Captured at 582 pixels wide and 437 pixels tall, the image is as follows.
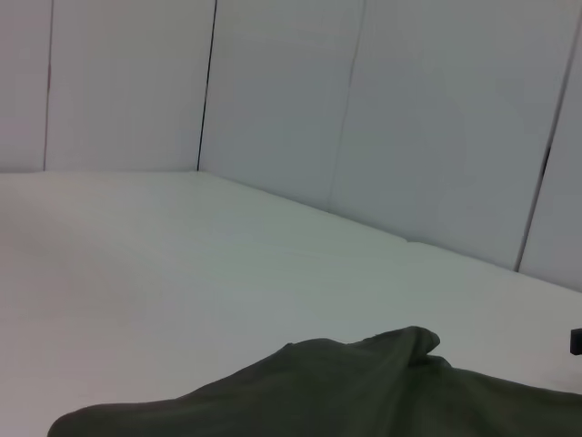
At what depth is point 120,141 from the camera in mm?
1094

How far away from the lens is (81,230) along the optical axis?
2.342ft

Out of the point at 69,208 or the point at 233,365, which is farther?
the point at 69,208

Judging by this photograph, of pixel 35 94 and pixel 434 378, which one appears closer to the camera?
pixel 434 378

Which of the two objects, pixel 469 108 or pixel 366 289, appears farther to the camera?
pixel 469 108

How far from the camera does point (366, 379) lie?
16.90 inches

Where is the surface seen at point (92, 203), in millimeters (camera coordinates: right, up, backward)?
(-294, 28, -852)

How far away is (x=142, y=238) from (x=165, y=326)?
26.2cm

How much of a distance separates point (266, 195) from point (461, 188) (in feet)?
1.303

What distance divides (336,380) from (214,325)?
0.133 metres

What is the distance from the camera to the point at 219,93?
3.951 feet

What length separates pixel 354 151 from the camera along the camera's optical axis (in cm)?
101.3

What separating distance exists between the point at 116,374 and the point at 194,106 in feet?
2.909

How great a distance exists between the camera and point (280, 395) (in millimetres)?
388

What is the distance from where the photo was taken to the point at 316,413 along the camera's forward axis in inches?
14.87

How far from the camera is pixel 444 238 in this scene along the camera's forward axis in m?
0.922

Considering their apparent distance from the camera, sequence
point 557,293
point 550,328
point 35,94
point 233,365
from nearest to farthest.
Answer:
point 233,365
point 550,328
point 557,293
point 35,94

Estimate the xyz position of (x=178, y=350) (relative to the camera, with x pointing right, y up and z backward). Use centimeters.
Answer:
(-8.5, -10.3, -44.6)

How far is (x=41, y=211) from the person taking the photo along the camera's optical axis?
2.522ft

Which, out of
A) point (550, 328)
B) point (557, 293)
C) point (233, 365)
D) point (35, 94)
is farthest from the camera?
point (35, 94)

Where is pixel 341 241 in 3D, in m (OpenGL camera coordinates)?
(0.088, -0.031, -0.862)

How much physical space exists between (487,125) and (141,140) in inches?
26.04

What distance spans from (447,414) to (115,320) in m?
0.280
